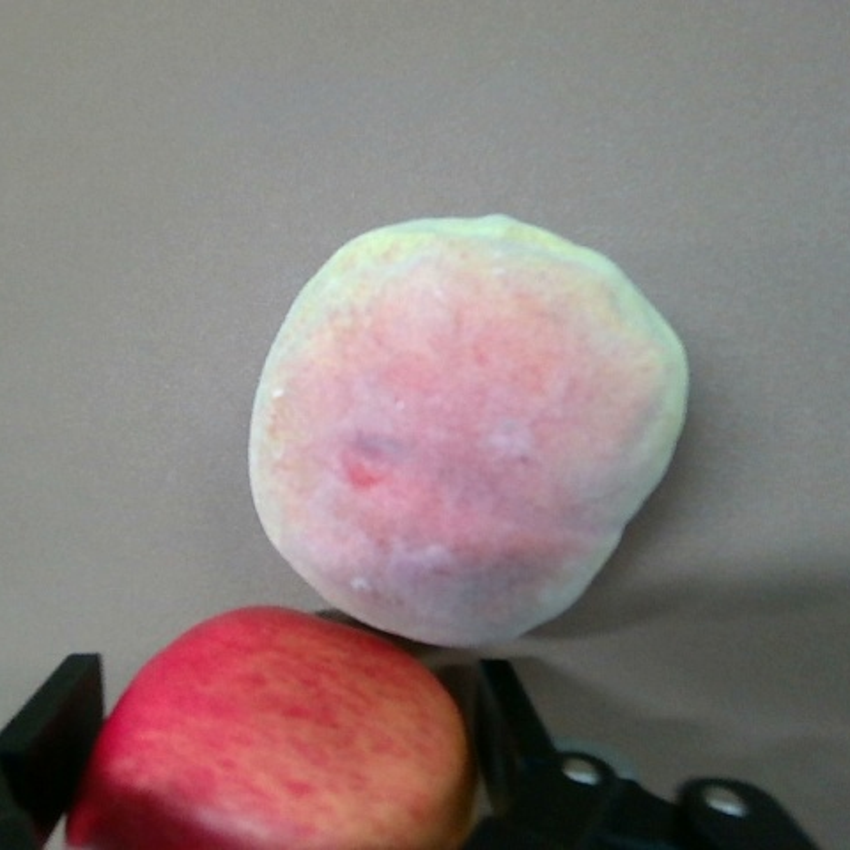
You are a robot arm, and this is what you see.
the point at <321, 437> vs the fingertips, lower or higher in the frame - higher
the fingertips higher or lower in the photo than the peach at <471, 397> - lower
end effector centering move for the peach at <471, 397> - 0.029 meters right, then 0.071 meters up
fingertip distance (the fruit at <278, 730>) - 0.050 meters
